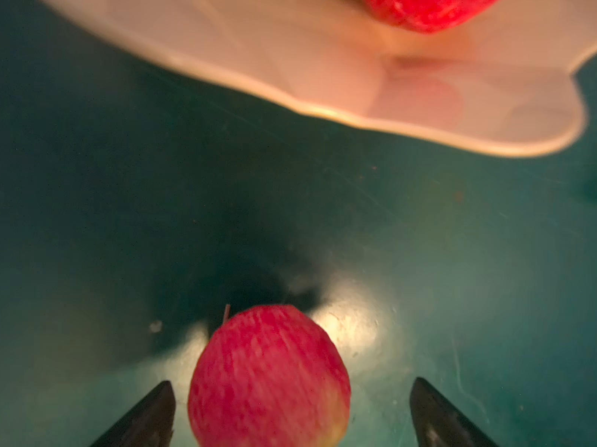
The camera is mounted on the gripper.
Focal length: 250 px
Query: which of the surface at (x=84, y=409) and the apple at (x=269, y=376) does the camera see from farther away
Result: surface at (x=84, y=409)
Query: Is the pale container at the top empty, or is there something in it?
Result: Something red is in it
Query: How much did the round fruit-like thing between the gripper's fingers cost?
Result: Can't tell from a photo
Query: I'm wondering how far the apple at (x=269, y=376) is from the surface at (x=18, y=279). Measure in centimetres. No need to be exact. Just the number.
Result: 10
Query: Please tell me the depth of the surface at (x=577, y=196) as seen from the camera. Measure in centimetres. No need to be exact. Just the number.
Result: 16
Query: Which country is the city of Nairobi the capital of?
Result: Kenya
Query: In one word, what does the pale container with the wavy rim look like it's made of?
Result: Plastic
